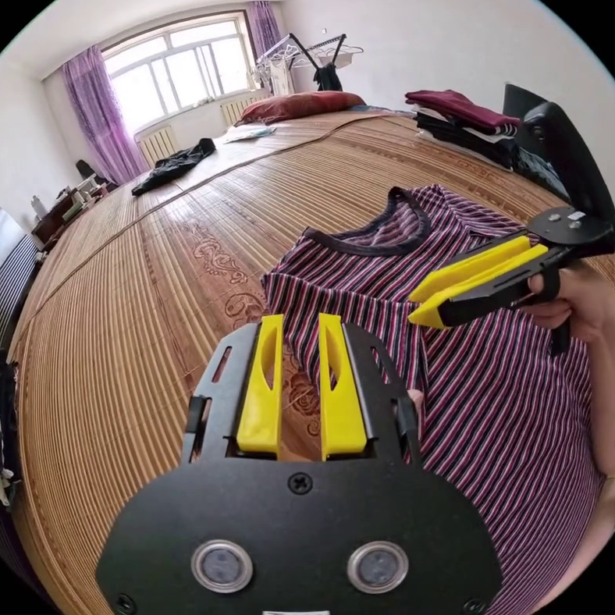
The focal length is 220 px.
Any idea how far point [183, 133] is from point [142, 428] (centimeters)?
About 486.2 cm apart.
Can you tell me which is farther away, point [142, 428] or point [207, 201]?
Point [207, 201] is the farther one.
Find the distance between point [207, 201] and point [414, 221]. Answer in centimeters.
Around 48.9 cm, point to point.
